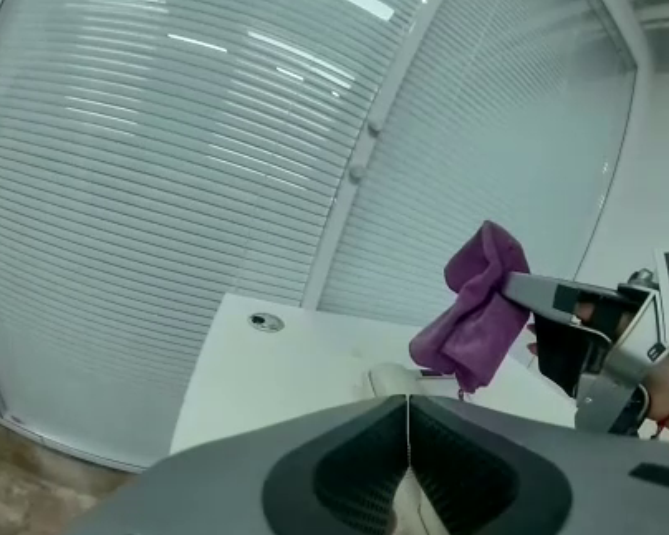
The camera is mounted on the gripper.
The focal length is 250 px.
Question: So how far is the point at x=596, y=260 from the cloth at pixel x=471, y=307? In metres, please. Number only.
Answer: 1.08

